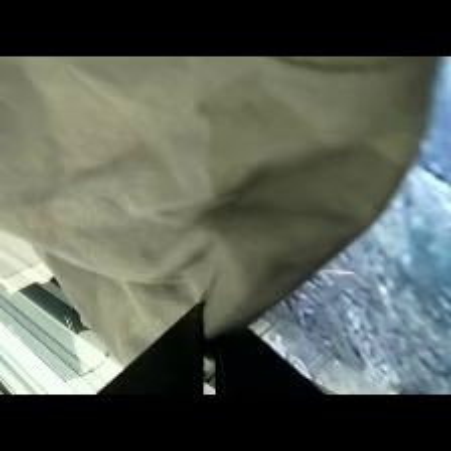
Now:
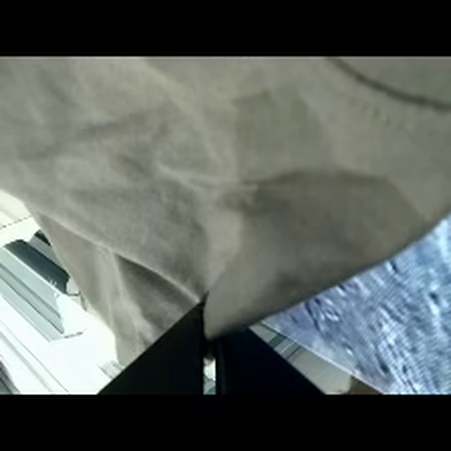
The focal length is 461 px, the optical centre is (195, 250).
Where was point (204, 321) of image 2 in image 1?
on the gripper
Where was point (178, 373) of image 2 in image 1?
on the gripper
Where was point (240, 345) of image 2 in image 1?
on the gripper
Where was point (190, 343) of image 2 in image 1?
on the gripper
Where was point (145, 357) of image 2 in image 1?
on the gripper
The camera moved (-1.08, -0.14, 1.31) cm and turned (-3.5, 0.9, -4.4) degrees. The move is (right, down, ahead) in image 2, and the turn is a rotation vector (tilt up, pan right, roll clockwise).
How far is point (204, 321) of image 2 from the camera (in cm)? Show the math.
In image 1: it moves with the camera, so can't triangulate
Estimated depth ≈ 14.5 cm
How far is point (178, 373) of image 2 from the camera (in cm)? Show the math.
In image 1: it moves with the camera, so can't triangulate
Estimated depth ≈ 11.2 cm
